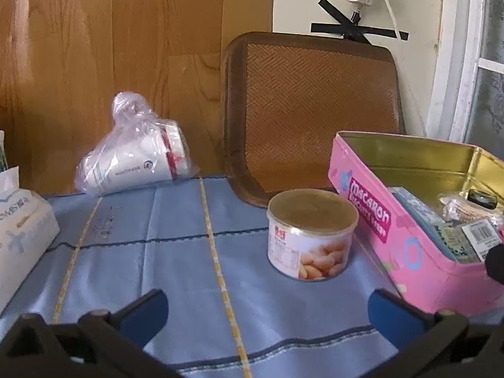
teleop here, will the round food can located at (310,233) fit between the pads at 0.1 m open? Return a boolean. true
How far apart, point to point, are the pink macaron tin located at (429,266) and the round food can located at (310,233)? [meters] 0.105
